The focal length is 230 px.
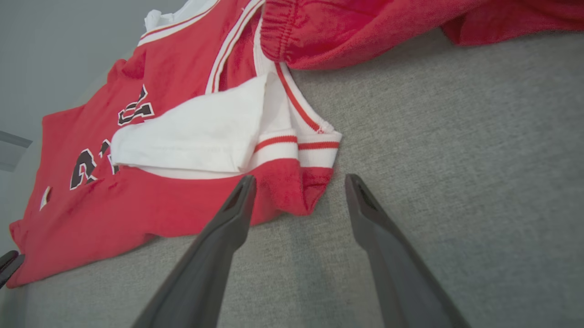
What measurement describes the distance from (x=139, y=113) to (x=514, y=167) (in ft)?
0.817

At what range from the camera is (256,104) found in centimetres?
11.6

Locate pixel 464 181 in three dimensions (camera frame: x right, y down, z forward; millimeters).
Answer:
(72, 8, 92)

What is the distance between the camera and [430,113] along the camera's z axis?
0.103 metres

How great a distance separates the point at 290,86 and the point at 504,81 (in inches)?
3.97

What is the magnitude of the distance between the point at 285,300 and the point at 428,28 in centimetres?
13.9

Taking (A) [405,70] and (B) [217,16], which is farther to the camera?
(B) [217,16]

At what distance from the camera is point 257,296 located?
11.6 centimetres

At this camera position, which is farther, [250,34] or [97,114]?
[97,114]

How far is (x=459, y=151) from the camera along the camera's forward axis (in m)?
0.095

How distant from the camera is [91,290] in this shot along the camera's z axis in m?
0.178

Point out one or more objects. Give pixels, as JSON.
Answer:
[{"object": "plain pale wall", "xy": [68, 36]}]

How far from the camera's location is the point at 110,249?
0.166 m

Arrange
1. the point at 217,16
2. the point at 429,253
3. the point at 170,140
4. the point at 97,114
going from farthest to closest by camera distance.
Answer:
1. the point at 97,114
2. the point at 217,16
3. the point at 170,140
4. the point at 429,253

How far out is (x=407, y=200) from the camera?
0.099 m

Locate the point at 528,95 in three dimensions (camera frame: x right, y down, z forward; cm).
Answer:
(9.9, -2.8, 8.9)

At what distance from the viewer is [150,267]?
15.1 cm

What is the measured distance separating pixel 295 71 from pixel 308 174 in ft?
0.221
